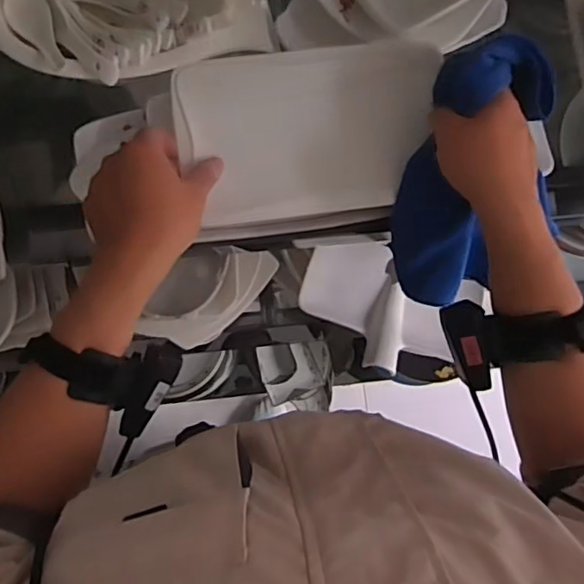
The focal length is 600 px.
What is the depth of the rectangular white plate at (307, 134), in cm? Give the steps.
Edges: (177, 141), (430, 110)
True span ≈ 24.1 cm
Apparent span = √((430 − 177)² + (141 − 110)²) = 255 px
Depth = focal length × true span / apparent span = 600 × 24.1 / 255 = 56.7 cm
